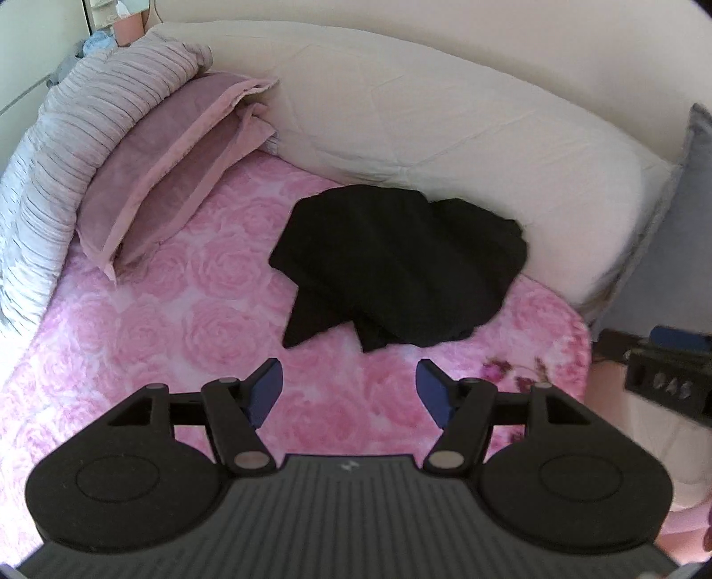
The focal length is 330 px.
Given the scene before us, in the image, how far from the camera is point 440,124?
1.551ft

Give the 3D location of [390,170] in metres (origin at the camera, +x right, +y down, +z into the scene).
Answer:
(0.072, -0.199, 0.561)

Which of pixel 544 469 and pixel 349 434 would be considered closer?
pixel 544 469

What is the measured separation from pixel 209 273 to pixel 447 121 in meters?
0.465

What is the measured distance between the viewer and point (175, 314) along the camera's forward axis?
48.7cm

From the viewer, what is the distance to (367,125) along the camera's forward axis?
53.3 centimetres

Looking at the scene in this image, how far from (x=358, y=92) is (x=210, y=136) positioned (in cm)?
29.5

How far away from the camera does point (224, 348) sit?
1.509 ft

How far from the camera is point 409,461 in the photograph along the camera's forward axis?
6.1 cm

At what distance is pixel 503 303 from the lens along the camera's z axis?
48.9 cm

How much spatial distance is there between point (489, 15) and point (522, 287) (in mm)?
515

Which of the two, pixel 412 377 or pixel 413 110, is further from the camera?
pixel 413 110

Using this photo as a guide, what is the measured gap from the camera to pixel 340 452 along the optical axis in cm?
38.0

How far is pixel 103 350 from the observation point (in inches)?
17.31

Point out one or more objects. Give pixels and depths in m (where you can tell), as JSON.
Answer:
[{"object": "black garment", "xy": [396, 267], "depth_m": 0.480}, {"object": "soft pink rose blanket", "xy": [178, 321], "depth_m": 0.480}, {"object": "mauve pillow", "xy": [156, 178], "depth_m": 0.481}, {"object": "striped cushion", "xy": [80, 134]}, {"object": "long cream bolster", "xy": [445, 134], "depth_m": 0.475}]

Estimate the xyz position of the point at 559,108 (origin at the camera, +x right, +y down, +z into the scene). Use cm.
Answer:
(33.5, -28.0, 39.9)

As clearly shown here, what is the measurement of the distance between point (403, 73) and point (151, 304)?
575 mm
